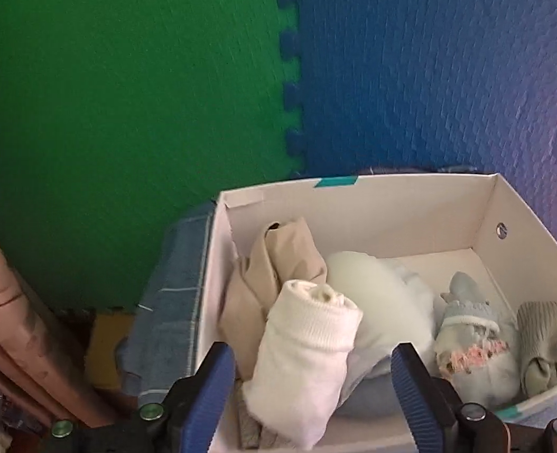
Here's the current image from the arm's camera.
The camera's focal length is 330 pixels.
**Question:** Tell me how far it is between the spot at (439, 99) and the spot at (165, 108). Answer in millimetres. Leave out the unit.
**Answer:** 387

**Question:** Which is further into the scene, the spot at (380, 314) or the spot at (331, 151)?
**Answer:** spot at (331, 151)

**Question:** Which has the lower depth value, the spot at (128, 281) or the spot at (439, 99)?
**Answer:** spot at (439, 99)

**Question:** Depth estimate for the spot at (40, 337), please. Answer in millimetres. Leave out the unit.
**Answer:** 362

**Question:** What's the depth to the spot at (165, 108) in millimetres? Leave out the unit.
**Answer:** 416

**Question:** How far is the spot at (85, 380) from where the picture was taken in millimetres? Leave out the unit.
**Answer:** 461

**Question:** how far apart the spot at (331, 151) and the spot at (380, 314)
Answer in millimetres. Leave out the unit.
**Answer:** 307

